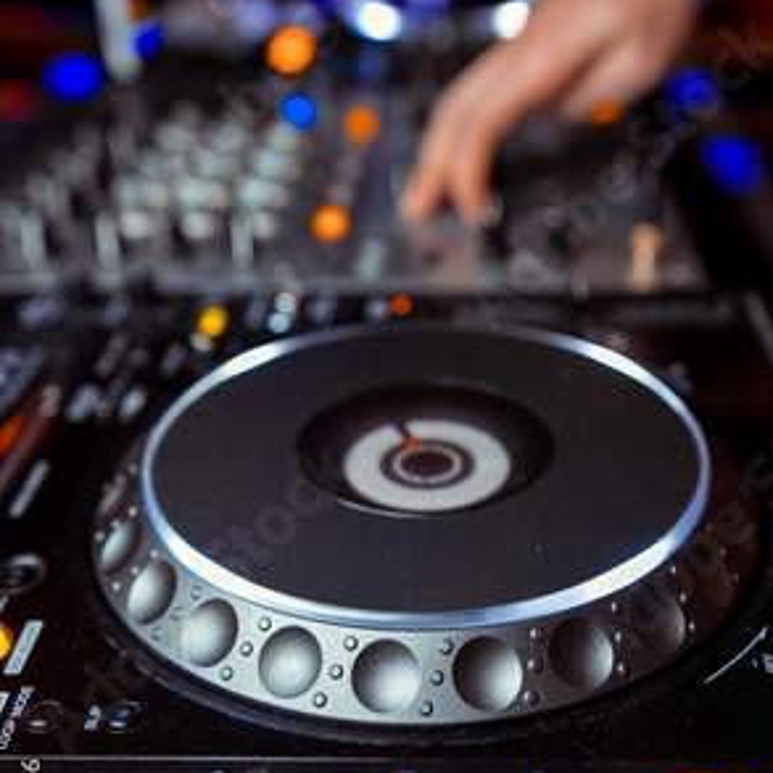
So how far away from us is the black jog wheel platter in this picture (inches)? Tell me briefly. Answer: Roughly 20.1 inches.
How far away does the spot at pixel (642, 492) sit from the point where this was shot (inches)? Tell me briefly. Answer: About 20.9 inches.
please estimate depth for the spot at pixel (399, 415)
(Unit: inches) Tell me briefly. Answer: About 23.5 inches.
